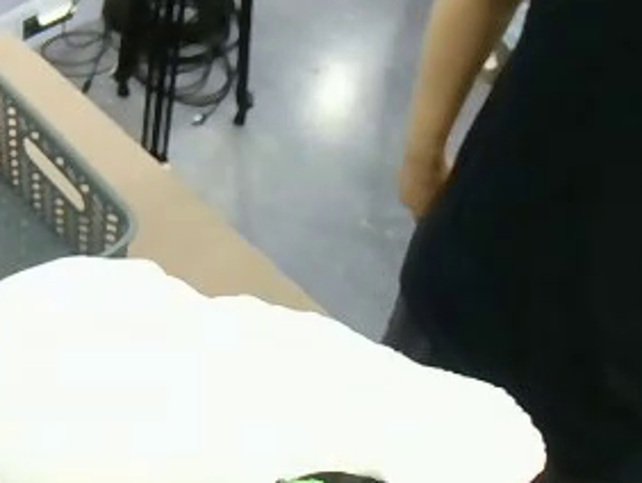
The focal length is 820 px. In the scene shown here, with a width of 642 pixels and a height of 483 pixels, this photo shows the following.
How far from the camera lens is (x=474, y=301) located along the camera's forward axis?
0.706m

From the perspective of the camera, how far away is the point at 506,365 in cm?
71.1

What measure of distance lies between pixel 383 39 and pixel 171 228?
5.518 feet

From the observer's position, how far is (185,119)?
6.391 feet

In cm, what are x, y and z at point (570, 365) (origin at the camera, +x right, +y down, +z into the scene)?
(20.2, 9.8, 64.4)

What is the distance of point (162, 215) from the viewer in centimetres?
73.1

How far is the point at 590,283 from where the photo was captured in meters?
0.580

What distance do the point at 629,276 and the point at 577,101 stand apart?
0.419ft

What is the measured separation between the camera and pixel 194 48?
2078 mm

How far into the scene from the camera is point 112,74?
1982 millimetres

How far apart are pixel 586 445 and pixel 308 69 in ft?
5.250

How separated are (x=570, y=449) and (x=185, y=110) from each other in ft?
4.778

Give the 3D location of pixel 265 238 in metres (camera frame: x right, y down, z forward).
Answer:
(-0.121, -0.008, 1.803)

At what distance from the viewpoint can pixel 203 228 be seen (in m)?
0.731

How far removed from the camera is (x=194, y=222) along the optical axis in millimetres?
733

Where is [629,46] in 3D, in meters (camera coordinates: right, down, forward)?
(0.183, -0.119, 0.464)
